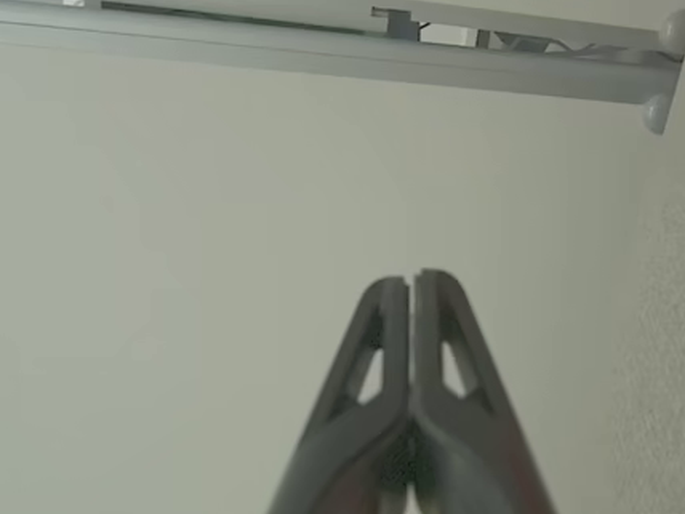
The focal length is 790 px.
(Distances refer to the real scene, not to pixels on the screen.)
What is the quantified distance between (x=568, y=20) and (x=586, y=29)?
0.02 m

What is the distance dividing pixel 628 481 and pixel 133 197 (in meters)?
0.49

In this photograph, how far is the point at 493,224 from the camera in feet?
2.41

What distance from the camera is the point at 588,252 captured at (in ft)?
2.46

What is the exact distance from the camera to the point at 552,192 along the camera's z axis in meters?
0.72

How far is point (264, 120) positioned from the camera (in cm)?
67.7

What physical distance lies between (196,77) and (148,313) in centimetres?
23.8

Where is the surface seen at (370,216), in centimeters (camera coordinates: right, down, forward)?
(2.6, -3.7, 72.7)

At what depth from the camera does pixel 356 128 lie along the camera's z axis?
0.68m

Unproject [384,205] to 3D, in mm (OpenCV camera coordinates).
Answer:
(39, -46, 722)

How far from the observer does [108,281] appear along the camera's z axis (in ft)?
2.45

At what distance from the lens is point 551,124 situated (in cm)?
68.5

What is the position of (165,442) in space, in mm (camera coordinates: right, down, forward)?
(-179, 187, 853)

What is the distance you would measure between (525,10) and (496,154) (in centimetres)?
13.0

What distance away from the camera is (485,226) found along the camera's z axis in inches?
28.94

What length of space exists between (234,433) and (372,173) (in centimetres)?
32.2

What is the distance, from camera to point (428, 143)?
27.24 inches
